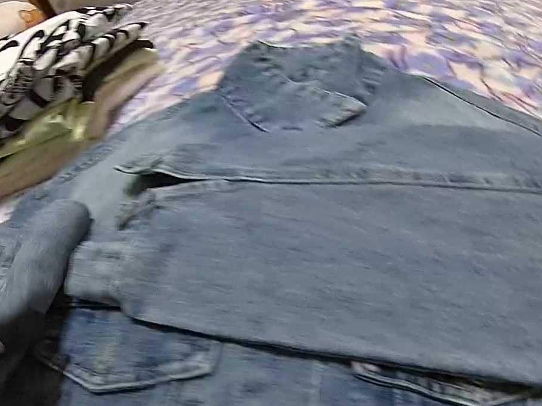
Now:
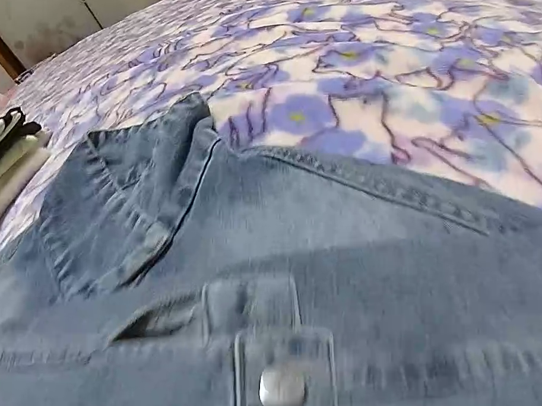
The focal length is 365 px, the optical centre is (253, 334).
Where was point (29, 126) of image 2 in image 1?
[145, 42]
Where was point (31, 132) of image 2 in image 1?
[149, 46]
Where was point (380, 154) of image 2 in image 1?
[485, 95]
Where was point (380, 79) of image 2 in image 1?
[475, 57]
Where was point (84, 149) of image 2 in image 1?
[254, 51]
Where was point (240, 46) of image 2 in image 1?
[352, 16]
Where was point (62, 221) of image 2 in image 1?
[243, 91]
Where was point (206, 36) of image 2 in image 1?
[312, 5]
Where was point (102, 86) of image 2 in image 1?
[215, 25]
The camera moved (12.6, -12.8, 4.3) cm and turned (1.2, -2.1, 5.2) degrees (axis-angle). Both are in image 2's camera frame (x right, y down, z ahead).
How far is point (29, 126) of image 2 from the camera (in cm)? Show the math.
Match in image 1: (145, 42)
Lens distortion: too large to triangulate
Depth ≈ 37.8 cm
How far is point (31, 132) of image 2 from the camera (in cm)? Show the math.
Match in image 1: (149, 46)
Lens distortion: too large to triangulate
Depth ≈ 37.7 cm
